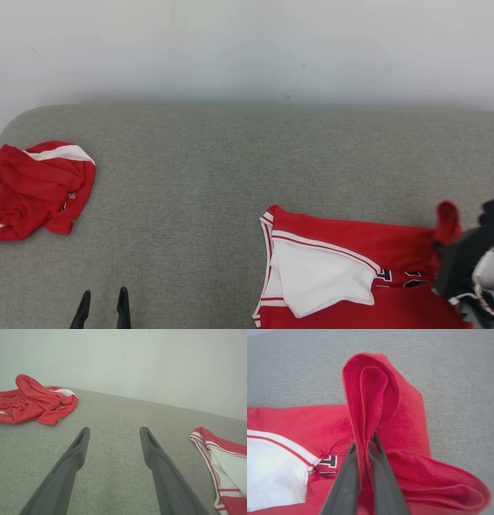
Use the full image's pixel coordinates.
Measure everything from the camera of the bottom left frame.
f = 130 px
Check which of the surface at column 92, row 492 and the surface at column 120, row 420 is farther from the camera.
The surface at column 120, row 420
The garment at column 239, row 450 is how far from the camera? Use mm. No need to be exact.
275 mm
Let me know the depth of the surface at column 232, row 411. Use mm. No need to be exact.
710 mm
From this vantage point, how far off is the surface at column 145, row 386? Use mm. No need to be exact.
637 mm
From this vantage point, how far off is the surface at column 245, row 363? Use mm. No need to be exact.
592 mm
